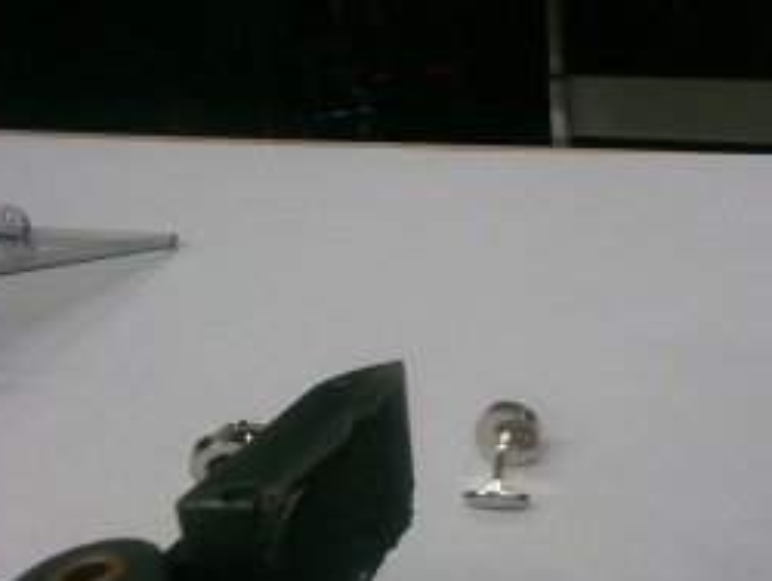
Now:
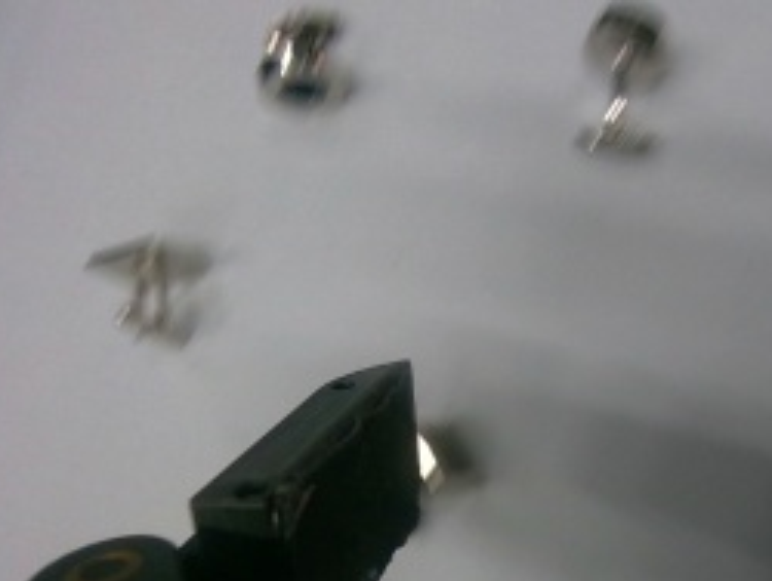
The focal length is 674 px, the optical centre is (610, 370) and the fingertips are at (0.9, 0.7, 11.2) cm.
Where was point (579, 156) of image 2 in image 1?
[464, 511]
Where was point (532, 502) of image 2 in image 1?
out of view
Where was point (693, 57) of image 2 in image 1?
[561, 444]
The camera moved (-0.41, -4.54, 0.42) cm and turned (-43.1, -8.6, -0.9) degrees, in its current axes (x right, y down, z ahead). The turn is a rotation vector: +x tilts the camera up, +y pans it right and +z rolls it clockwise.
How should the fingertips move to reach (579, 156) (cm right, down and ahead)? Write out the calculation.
In image 1: (464, 511)
Lens distortion: small
Without the rotation = (464, 511) rotated by (43.1, 8.6, 0.9) degrees = (561, -40)
Parallax in y = -40 - 156 = -196 px
Pixels from centre = -40 - 370 = -410 px
Depth = (focal length * move down - pixels from centre * move ahead) / parallax = (674 * (-4.54) - (-410) * 0.42) / (-196) = (-3059.96 - (-172.2)) / (-196) = -2887.76 / (-196) = 14.7 cm
Right of the camera = (x - centre x) * depth / focal length = (579 - 610) * 14.7 / 674 = -0.7 cm
Down from the camera = (y - centre y) * depth / focal length = (156 - 370) * 14.7 / 674 = -4.7 cm
From the fingertips = (right, down, depth) - fingertips = (-0.7, -4.7, 14.7) - (0.9, 0.7, 11.2) = (-1.6, -5.4, 3.5) cm
If I closed now, would that point be between the fingertips? no
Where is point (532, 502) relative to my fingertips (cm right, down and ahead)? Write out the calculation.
In image 1: out of view, so can't triangulate
Estimated depth: about 13.5 cm
Right of the camera = (x - centre x) * depth / focal length = (532 - 610) * 13.5 / 674 = -1.6 cm
Down from the camera = (y - centre y) * depth / focal length = (502 - 370) * 13.5 / 674 = 2.6 cm
From the fingertips = (right, down, depth) - fingertips = (-1.6, 2.6, 13.5) - (0.9, 0.7, 11.2) = (-2.5, 1.9, 2.3) cm
If I closed now, would that point be between the fingertips? no
